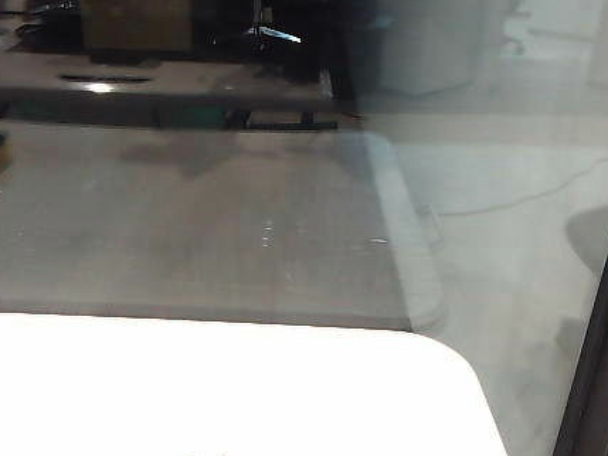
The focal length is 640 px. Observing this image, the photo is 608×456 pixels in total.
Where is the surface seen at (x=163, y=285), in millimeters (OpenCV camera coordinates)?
(-106, 43, 482)

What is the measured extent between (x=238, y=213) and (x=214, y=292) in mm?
69

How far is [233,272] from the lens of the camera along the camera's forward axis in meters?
0.478

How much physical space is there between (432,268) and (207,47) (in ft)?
0.742

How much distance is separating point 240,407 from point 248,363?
4.4 centimetres

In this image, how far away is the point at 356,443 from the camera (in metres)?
0.386

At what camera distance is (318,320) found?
1.633 ft

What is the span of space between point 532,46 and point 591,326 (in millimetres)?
223

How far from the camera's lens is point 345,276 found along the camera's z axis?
1.581ft

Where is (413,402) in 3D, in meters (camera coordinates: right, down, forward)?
(0.070, 0.112, 0.422)

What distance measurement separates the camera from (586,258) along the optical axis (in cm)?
48.1

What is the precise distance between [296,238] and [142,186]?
11.6 centimetres

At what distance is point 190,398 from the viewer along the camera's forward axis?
0.411m

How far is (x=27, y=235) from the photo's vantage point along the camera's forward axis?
1.514 ft

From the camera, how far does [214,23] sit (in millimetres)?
399

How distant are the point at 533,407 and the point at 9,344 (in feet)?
1.338

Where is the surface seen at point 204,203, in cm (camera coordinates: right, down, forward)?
(-7.0, -1.8, 45.3)

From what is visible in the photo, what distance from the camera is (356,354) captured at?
463 millimetres
